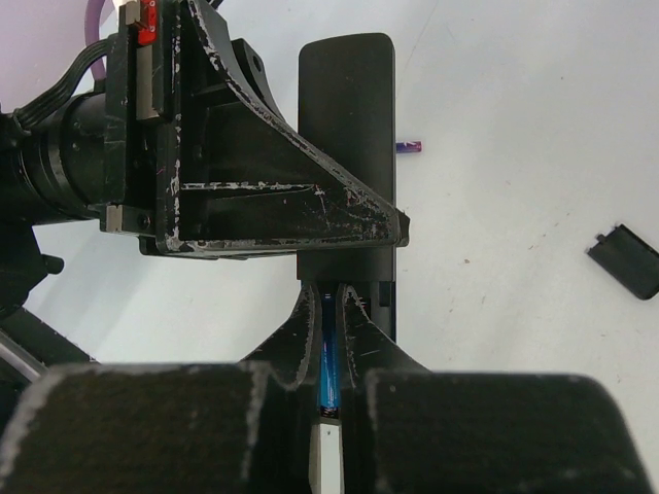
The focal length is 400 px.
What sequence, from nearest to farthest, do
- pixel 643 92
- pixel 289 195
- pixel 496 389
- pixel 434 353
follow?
pixel 496 389 < pixel 289 195 < pixel 434 353 < pixel 643 92

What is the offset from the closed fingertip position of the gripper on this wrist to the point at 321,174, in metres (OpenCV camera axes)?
(-0.003, -0.044, -0.003)

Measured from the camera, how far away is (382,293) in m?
0.161

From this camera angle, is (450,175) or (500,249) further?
(450,175)

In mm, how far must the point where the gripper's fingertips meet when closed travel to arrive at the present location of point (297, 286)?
228

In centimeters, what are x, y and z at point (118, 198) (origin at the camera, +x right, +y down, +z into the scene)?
(-8.5, -2.0, 15.8)

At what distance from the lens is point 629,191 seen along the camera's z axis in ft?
1.147

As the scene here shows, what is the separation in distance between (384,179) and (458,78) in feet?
1.068

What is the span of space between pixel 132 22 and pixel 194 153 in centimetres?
6.0

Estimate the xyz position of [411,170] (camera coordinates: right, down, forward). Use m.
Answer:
(0.076, -0.078, 0.394)

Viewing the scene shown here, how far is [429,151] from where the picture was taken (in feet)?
1.307

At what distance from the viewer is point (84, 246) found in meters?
0.435

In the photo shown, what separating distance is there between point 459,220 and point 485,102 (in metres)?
0.134

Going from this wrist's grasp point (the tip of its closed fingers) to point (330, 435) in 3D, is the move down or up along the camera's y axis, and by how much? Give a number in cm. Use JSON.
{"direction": "down", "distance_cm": 13.7}

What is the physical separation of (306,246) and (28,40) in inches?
23.76

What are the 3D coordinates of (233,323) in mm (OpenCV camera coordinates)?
(-94, 69, 374)

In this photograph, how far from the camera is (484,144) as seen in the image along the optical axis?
390mm

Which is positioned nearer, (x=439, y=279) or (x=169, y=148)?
(x=169, y=148)

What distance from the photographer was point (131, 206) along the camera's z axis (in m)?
0.159

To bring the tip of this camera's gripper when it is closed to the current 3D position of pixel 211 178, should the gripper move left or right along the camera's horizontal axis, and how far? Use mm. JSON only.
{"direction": "left", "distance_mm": 49}

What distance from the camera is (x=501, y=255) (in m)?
0.351

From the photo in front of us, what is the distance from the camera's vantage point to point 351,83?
15.5 centimetres

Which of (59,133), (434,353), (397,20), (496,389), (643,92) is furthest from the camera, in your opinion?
(397,20)

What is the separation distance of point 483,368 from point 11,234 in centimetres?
32.9

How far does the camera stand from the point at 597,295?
327mm

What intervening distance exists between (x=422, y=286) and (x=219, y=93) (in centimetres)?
24.8

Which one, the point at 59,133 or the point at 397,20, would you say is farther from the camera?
the point at 397,20
